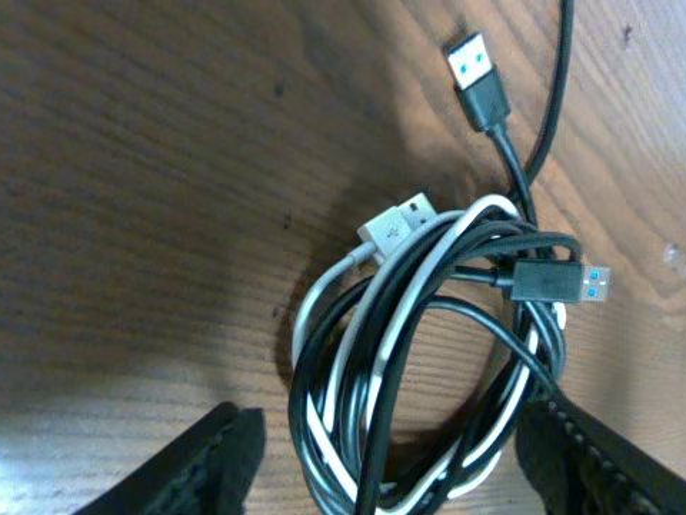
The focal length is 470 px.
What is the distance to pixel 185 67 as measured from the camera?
0.103 metres

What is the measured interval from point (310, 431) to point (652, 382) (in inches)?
14.26

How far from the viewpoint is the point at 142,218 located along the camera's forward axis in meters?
0.105

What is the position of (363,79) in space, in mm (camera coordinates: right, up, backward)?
(6, 50, -131)

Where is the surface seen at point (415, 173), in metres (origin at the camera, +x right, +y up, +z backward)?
(0.024, 0.027, -0.151)

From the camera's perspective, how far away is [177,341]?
11.5 centimetres

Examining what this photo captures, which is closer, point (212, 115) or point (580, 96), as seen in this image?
point (212, 115)

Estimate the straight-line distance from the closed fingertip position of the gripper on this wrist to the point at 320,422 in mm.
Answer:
33

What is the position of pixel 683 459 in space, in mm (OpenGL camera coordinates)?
(387, -230, -491)

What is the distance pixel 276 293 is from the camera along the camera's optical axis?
0.129 m

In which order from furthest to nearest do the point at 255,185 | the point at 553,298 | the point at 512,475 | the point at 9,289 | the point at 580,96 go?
1. the point at 512,475
2. the point at 580,96
3. the point at 553,298
4. the point at 255,185
5. the point at 9,289

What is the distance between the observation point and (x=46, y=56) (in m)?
0.089

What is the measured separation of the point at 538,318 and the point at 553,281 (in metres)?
0.026

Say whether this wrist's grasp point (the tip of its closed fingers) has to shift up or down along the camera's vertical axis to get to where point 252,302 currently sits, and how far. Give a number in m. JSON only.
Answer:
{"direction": "up", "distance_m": 0.022}

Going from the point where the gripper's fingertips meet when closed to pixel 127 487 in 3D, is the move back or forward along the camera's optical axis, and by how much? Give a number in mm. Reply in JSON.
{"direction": "back", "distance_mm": 32}

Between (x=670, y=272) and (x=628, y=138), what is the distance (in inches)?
6.05

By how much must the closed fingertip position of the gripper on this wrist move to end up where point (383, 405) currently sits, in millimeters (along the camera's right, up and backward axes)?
(3, -2, -17)

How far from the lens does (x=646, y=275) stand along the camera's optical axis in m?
0.303

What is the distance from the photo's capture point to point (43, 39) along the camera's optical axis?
0.289 ft

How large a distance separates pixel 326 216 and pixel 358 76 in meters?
0.040

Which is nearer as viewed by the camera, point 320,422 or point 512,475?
point 320,422

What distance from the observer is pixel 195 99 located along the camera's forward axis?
10.6 centimetres

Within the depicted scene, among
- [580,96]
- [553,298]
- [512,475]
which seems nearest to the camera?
[553,298]

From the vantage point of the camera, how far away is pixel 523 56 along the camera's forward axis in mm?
172

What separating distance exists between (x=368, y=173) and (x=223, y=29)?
5.4 centimetres

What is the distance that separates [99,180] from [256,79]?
0.042 metres

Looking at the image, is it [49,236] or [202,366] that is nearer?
[49,236]
